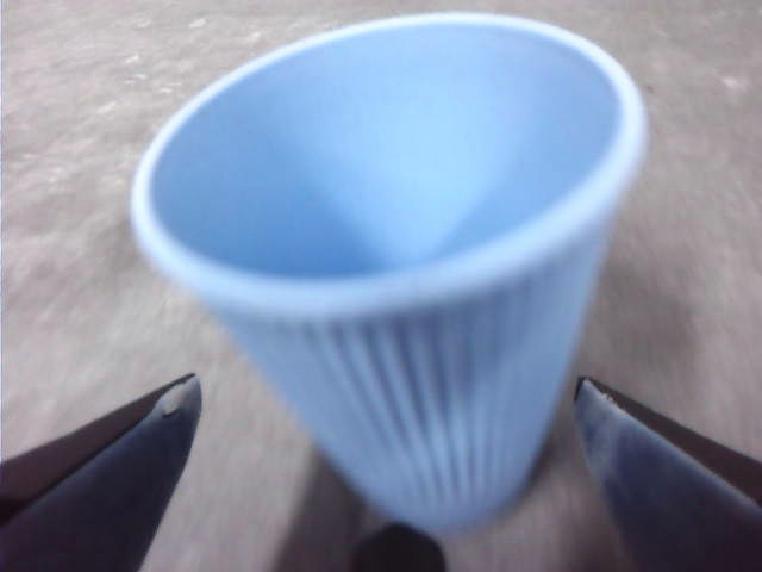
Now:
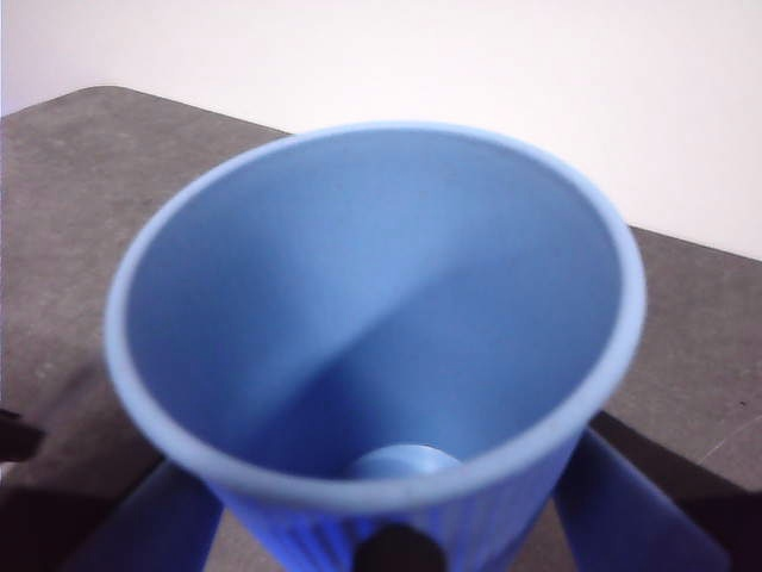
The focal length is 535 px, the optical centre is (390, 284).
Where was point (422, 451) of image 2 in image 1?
out of view
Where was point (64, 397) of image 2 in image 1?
out of view
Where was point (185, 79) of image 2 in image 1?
out of view
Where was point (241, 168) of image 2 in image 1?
moved
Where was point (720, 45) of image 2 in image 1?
out of view
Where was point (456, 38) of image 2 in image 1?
out of view
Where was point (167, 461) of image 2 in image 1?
on the gripper
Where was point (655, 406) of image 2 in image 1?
out of view
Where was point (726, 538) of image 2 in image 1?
on the gripper
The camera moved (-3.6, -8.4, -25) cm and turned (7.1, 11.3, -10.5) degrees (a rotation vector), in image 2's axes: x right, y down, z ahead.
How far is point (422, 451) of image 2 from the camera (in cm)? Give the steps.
In image 1: out of view, so can't triangulate
Depth by eye ≈ 16.1 cm
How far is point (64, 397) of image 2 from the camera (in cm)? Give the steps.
In image 1: out of view, so can't triangulate
Depth by eye ≈ 43.5 cm
